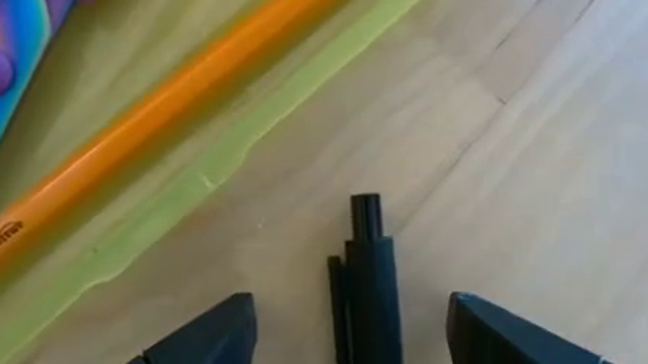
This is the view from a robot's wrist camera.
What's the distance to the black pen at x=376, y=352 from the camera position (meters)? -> 0.094 m.
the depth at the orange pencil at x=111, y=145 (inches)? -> 3.4 in.
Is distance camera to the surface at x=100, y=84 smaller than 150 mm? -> Yes.
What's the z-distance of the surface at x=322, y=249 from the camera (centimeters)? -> 9.6 cm.
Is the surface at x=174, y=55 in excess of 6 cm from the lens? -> Yes.
